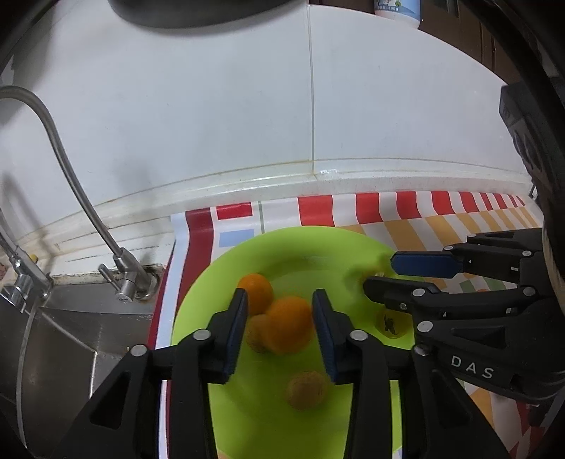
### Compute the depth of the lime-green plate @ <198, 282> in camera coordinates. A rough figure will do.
about 0.18 m

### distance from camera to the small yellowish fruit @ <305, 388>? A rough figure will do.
about 0.11 m

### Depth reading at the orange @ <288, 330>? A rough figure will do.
about 0.11 m

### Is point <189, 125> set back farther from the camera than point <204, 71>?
yep

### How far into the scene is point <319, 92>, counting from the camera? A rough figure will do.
about 0.18 m

